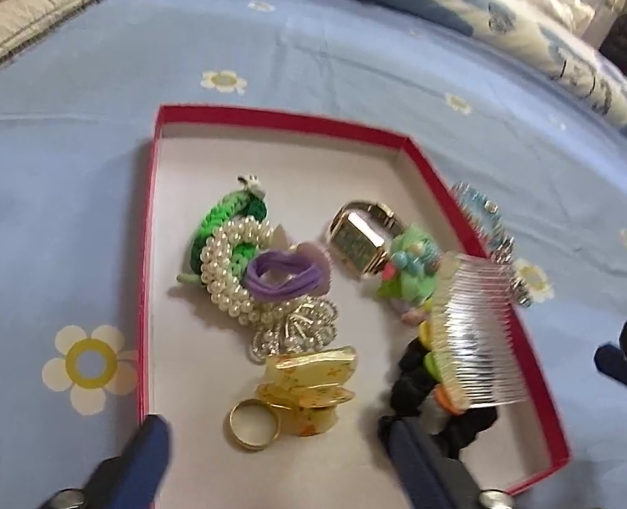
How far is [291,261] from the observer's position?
186 millimetres

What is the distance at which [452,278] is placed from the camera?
0.21 metres

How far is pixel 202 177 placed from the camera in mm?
258

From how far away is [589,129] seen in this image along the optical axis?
776mm

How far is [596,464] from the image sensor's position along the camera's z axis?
0.635ft

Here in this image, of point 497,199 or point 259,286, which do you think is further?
point 497,199

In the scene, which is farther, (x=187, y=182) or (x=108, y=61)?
(x=108, y=61)

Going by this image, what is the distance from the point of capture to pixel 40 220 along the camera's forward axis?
0.651ft

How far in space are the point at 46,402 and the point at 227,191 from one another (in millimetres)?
170

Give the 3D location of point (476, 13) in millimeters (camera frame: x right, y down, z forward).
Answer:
(389, -589, 746)

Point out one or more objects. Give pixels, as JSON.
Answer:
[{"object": "green braided band", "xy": [224, 216]}]

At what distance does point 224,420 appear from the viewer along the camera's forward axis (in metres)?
0.16

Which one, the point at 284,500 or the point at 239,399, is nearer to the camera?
the point at 284,500

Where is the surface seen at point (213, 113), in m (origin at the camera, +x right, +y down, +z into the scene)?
(-0.073, -0.111, 0.282)

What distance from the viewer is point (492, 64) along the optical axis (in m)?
0.75

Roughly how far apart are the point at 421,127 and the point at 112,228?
33.5 centimetres

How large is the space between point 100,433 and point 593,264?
0.48 m

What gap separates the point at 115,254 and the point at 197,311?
6.0cm
